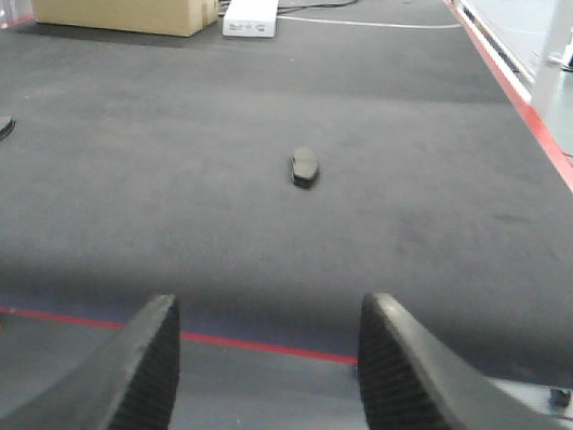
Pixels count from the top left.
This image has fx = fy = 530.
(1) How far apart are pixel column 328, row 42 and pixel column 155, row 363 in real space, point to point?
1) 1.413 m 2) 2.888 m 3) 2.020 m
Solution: 1) 1.413 m
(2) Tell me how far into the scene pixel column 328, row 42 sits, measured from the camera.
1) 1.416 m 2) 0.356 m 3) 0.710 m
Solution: 1) 1.416 m
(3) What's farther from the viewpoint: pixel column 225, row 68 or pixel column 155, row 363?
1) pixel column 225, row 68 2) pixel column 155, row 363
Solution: 1) pixel column 225, row 68
